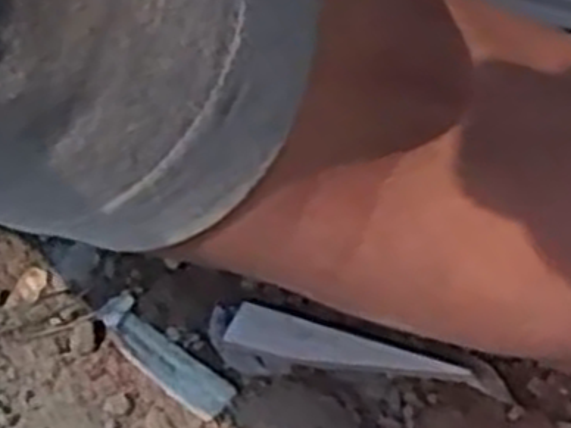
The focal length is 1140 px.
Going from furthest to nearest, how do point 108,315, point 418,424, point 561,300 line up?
1. point 108,315
2. point 418,424
3. point 561,300

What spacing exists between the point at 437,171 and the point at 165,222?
0.06m

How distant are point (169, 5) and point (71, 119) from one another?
1.10 inches

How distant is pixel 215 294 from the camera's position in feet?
1.82

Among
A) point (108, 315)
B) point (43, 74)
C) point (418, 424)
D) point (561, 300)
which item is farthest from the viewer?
point (108, 315)

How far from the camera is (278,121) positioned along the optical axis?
0.22m

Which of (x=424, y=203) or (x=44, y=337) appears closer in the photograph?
(x=424, y=203)

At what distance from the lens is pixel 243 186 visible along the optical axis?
0.752 feet

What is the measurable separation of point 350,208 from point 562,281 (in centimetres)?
4.5

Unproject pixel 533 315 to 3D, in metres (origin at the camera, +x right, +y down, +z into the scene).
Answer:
(0.051, 0.021, 0.240)

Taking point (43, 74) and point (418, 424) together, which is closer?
point (43, 74)

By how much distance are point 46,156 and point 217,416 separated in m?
0.31

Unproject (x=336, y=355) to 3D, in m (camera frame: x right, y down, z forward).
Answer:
(0.023, 0.065, 0.522)

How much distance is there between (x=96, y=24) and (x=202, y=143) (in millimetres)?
31

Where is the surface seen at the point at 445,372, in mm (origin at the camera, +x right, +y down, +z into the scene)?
(70, 70, 507)

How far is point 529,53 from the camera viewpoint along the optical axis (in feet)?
0.85

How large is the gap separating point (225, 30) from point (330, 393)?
32.3 centimetres

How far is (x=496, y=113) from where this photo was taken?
0.25 meters

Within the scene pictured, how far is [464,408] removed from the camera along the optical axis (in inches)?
20.09

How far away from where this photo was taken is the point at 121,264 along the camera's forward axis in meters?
0.58

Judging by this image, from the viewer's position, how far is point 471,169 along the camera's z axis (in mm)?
242

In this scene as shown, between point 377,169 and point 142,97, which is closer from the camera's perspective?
point 142,97

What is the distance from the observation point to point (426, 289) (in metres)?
0.24
